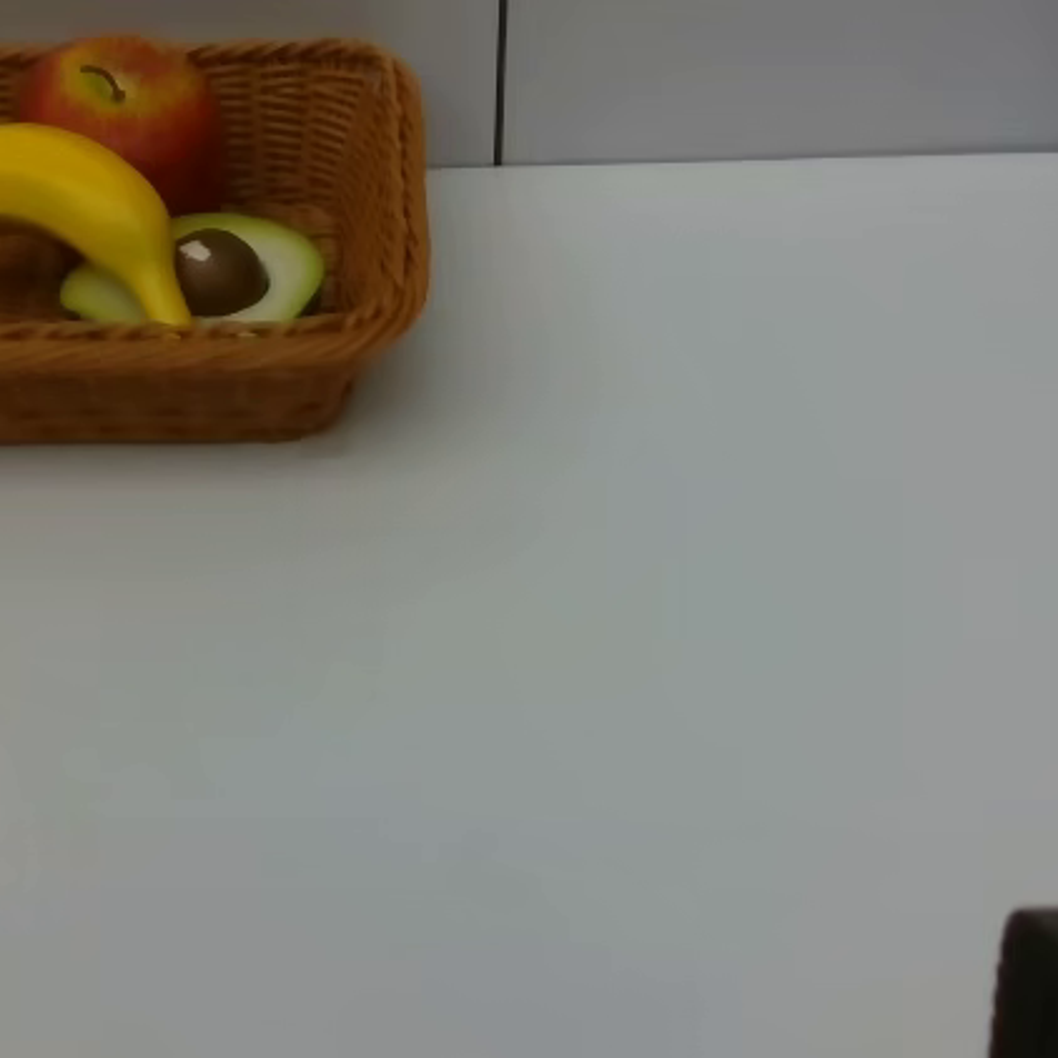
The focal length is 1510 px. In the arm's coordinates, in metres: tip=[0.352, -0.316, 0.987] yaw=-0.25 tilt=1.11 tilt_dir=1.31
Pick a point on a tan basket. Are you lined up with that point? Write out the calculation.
Tan basket: pixel (18, 397)
Spot straight below the gripper: below the picture
Gap right in the picture ≈ -0.124 m
Gap up in the picture ≈ 0.311 m
Picture right, in the arm's axes = (cos(yaw), sin(yaw)) = (cos(-0.25), sin(-0.25)) = (0.969, -0.247)
Picture up, in the arm's axes = (-sin(yaw), cos(yaw)) = (0.247, 0.969)
Move = gap right × picture right + gap up × picture up = -0.124 × (0.969, -0.247) + 0.311 × (0.247, 0.969) = (-0.043, 0.332) m
Goal = tip + move = (0.352, -0.316) + (-0.043, 0.332) = (0.309, 0.016) m
Distance to move = √((-0.043)² + 0.332²) = 0.335 m
Lined up (within 0.02 m)? 0.335 ≥ 0.02, so no
